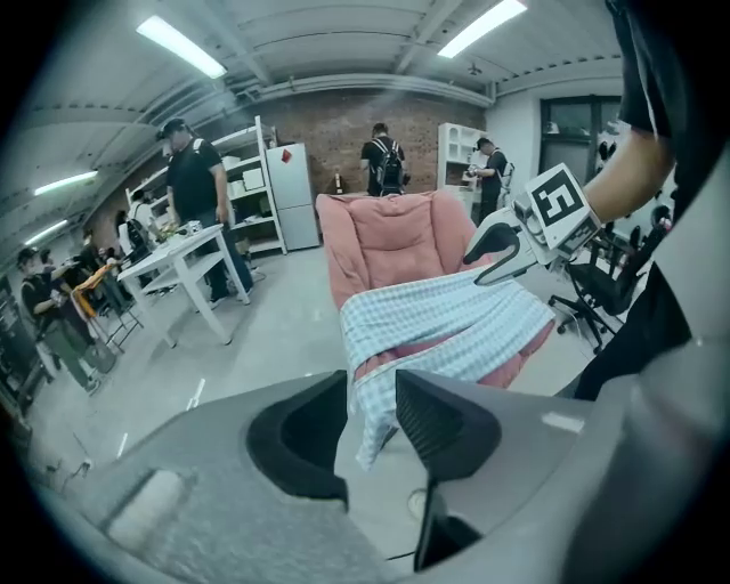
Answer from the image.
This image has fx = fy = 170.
Can the camera see the garment right now? Yes or no?
Answer:
yes
